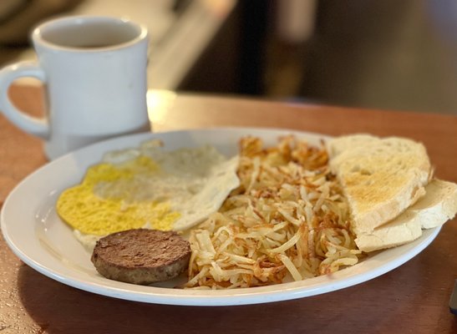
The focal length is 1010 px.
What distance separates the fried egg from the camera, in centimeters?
~77.0cm
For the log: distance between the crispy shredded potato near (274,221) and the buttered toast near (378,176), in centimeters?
~9.4cm
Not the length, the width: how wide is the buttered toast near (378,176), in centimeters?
~7.4cm
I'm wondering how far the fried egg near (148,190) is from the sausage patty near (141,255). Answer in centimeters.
~10.8cm
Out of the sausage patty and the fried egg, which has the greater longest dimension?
the fried egg
